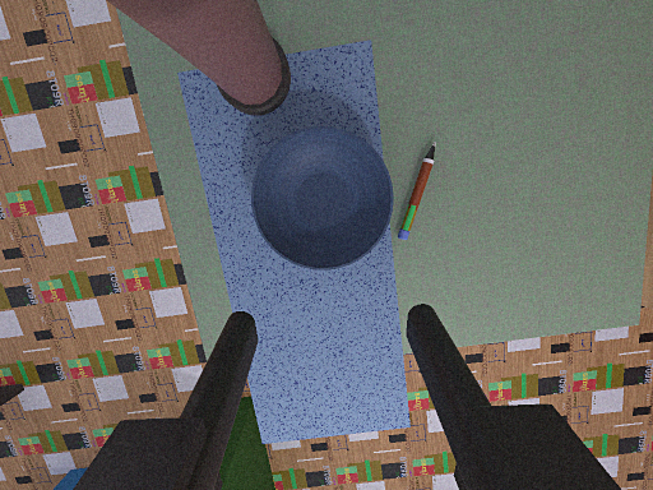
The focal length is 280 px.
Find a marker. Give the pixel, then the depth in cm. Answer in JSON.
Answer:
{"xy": [417, 194], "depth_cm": 36.8}

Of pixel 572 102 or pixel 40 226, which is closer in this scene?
pixel 572 102

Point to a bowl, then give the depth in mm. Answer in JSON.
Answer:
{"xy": [322, 198], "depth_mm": 379}

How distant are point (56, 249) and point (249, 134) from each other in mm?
1396

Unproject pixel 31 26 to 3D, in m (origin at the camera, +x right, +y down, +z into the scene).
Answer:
(-1.107, -0.820, 1.064)

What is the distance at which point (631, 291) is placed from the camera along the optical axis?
0.406m

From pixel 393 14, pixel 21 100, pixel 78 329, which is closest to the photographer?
pixel 393 14

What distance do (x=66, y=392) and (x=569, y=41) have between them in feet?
6.929

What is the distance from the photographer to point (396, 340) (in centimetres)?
42.5

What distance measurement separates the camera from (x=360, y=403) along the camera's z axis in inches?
17.64

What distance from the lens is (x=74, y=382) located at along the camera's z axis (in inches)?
54.11

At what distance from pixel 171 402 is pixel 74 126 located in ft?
4.249

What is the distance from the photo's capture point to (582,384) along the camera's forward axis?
4.425ft

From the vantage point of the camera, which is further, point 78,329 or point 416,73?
point 78,329

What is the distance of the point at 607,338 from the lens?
1299 mm

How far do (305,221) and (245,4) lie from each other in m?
0.238

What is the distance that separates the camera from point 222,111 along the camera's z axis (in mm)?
362

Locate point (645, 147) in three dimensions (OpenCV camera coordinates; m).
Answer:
(0.412, -0.126, 0.366)

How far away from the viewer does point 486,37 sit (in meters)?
0.343
